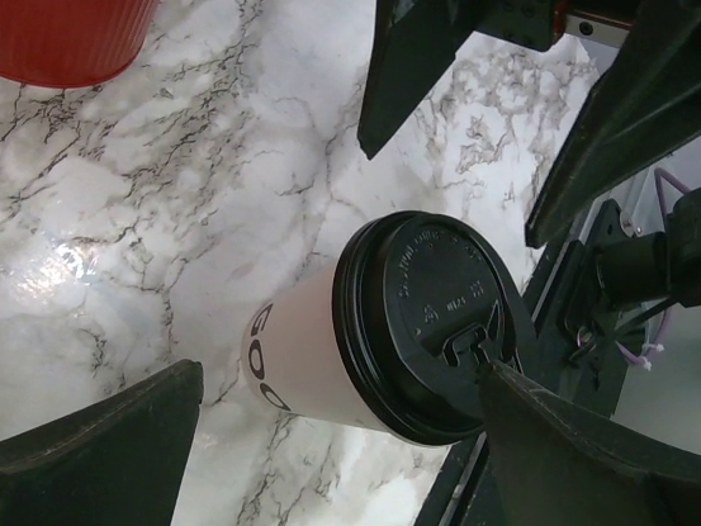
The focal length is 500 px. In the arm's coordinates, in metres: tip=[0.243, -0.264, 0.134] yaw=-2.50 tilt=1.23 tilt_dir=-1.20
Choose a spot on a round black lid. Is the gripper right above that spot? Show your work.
Round black lid: pixel (422, 316)
Going straight down, the gripper lands at: (200, 400)
Gap right in the image ≈ 0.032 m
Gap up in the image ≈ 0.021 m
Image right, in the arm's axes = (cos(yaw), sin(yaw)) = (cos(-2.50), sin(-2.50)) = (-0.801, -0.598)
Image up, in the arm's axes = (-sin(yaw), cos(yaw)) = (0.598, -0.801)
Move = gap right × image right + gap up × image up = 0.032 × (-0.801, -0.598) + 0.021 × (0.598, -0.801) = (-0.013, -0.036) m
Target = tip + move = (0.243, -0.264) + (-0.013, -0.036) = (0.230, -0.300) m
Distance to move = √((-0.013)² + (-0.036)²) = 0.038 m
Lined up (within 0.02 m)? 0.038 ≥ 0.02, so no
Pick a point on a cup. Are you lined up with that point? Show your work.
Cup: pixel (377, 344)
Going straight down, the gripper lands at: (200, 400)
Gap right in the image ≈ 0.016 m
Gap up in the image ≈ 0.011 m
Image right, in the arm's axes = (cos(yaw), sin(yaw)) = (cos(-2.50), sin(-2.50)) = (-0.801, -0.598)
Image up, in the arm's axes = (-sin(yaw), cos(yaw)) = (0.598, -0.801)
Move = gap right × image right + gap up × image up = 0.016 × (-0.801, -0.598) + 0.011 × (0.598, -0.801) = (-0.006, -0.018) m
Target = tip + move = (0.243, -0.264) + (-0.006, -0.018) = (0.237, -0.282) m
Distance to move = √((-0.006)² + (-0.018)²) = 0.019 m
Lined up (within 0.02 m)? 0.019 < 0.02, so yes
